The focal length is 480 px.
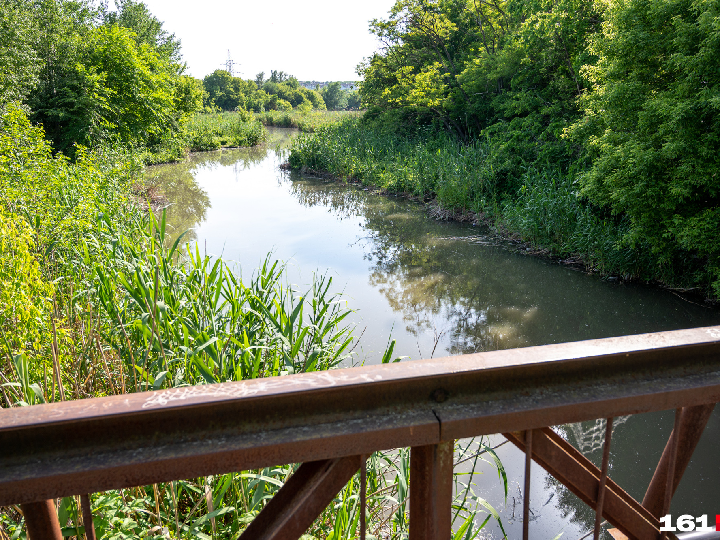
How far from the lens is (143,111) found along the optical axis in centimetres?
1871

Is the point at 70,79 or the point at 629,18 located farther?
the point at 70,79

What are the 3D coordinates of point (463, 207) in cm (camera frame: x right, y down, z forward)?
(238, -144, 1095)

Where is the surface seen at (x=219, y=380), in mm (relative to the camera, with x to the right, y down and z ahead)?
(-769, 606, 2655)

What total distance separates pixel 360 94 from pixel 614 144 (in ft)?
48.5

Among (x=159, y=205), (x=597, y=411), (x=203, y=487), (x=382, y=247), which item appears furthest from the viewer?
(x=159, y=205)

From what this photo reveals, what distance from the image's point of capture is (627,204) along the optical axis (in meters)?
6.70

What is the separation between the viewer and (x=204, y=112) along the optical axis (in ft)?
159

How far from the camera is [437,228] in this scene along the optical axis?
409 inches

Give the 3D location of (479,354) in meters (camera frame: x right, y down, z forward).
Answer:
(0.21, 0.15, 0.84)

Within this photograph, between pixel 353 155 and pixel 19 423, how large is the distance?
1598 cm

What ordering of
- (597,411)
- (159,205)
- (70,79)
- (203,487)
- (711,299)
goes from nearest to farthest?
(597,411) < (203,487) < (711,299) < (159,205) < (70,79)

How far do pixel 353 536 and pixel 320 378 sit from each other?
167cm

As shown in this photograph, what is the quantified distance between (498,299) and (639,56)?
148 inches

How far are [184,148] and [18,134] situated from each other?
21.3 metres

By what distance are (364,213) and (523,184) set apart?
392 centimetres

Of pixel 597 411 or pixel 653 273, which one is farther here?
pixel 653 273

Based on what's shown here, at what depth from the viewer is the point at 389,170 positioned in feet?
47.2

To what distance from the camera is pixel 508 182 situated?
35.0 ft

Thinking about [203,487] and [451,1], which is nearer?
[203,487]

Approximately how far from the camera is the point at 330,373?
0.77m

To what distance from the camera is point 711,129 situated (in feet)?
18.7

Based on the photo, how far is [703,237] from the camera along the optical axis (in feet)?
18.8
